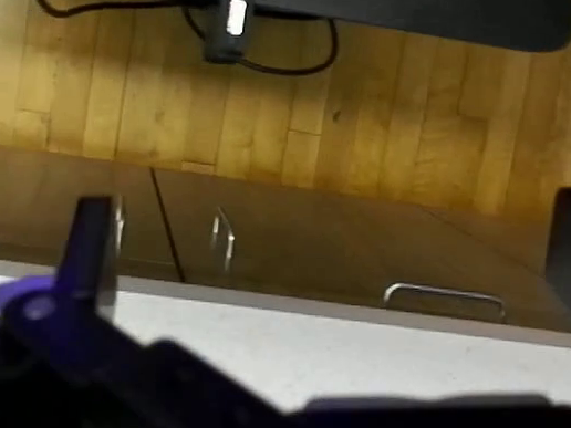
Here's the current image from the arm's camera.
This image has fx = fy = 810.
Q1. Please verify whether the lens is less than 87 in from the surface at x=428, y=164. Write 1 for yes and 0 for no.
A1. 1

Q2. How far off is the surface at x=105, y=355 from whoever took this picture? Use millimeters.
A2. 100 mm.

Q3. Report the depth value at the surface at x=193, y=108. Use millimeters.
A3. 1341 mm.

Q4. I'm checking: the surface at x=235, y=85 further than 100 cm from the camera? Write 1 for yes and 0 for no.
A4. 1

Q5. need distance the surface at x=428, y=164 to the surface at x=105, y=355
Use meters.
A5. 1.385 m.

